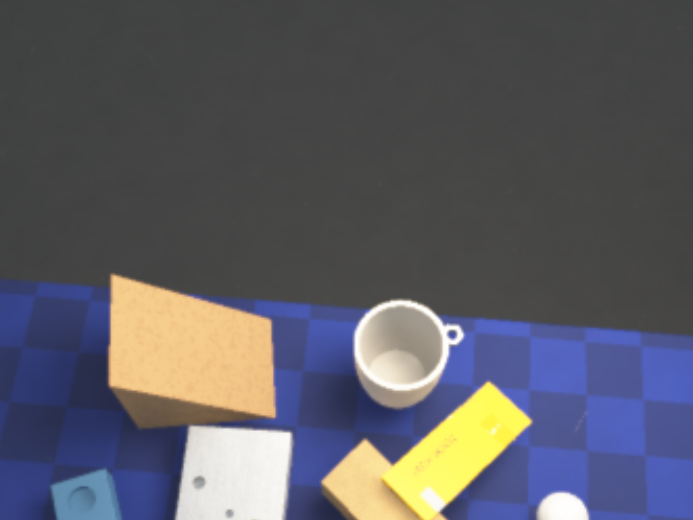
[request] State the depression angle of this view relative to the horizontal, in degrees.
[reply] 65 deg
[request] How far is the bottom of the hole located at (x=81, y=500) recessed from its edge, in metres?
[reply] 0.006 m
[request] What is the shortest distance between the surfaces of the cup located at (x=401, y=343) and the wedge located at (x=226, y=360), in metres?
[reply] 0.075 m
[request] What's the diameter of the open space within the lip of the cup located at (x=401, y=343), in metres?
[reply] 0.066 m
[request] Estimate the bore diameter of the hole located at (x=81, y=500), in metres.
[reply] 0.021 m
